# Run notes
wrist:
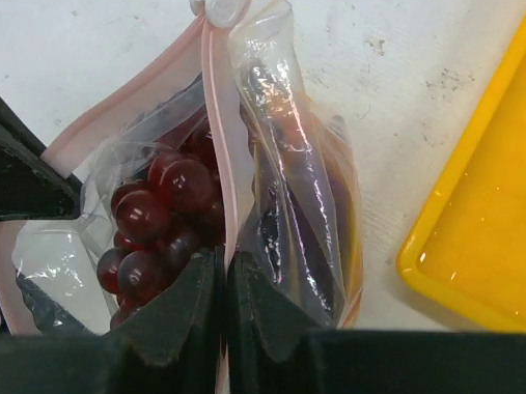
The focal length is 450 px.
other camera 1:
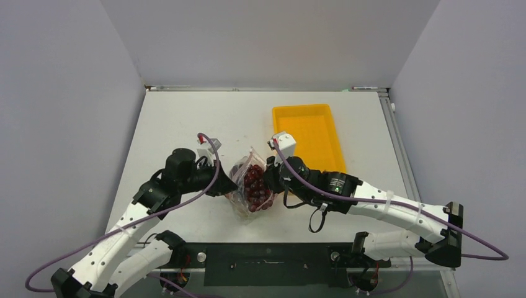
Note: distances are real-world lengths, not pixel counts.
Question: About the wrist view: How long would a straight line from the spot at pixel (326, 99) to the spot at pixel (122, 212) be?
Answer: About 26.5 centimeters, straight-line.

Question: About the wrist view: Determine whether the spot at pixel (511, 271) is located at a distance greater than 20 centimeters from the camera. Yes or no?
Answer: yes

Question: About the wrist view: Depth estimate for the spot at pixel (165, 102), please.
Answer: Maybe 18.5 centimeters.

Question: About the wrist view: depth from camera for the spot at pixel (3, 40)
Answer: It's roughly 46.7 centimeters from the lens.

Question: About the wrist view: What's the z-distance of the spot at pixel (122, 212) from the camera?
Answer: Estimated at 17.5 centimeters.

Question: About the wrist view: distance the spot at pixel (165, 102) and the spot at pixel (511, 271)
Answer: Straight line: 29.6 centimeters.

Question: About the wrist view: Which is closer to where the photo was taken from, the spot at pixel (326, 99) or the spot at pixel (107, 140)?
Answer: The spot at pixel (107, 140) is nearer.

